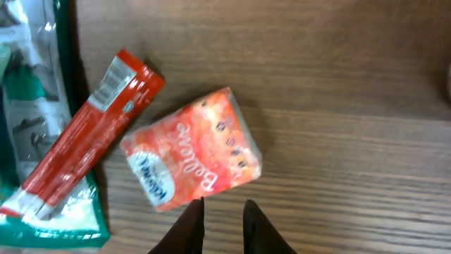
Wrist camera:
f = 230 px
If you faced the camera, which of your ears, left or right, would be farther from the red snack bar?

Left

Would shifting the red snack bar a little to the left in the picture bring it closer to the orange tissue pack there?

No

